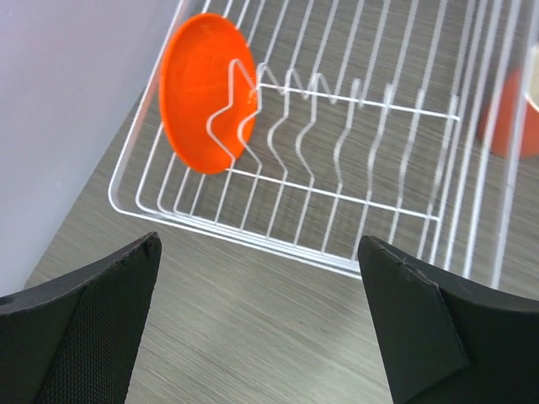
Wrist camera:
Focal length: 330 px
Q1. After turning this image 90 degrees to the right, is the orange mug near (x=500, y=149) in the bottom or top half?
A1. bottom

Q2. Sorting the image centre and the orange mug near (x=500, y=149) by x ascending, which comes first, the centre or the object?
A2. the centre

